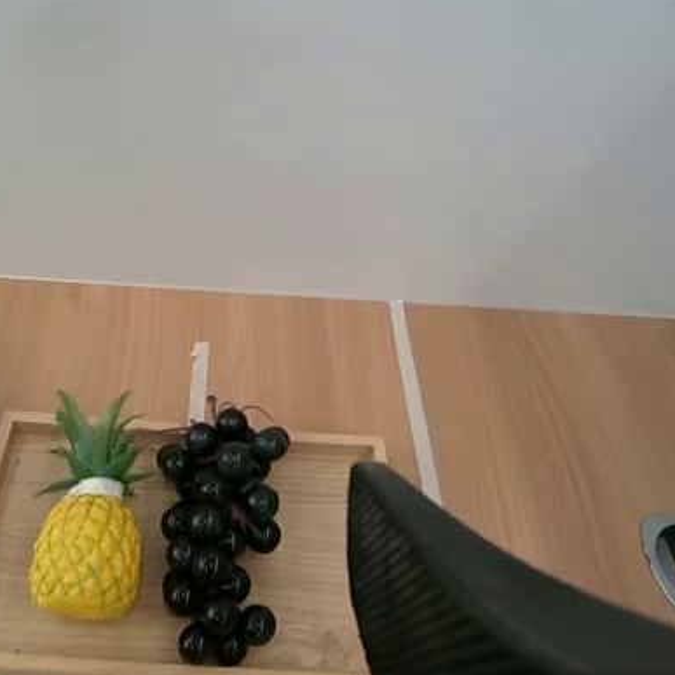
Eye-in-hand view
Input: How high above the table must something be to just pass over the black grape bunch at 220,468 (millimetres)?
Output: 69 mm.
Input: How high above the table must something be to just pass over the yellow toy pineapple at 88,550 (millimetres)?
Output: 66 mm.
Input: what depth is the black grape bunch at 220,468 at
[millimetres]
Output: 396 mm.
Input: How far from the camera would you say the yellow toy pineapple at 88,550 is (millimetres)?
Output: 355 mm.
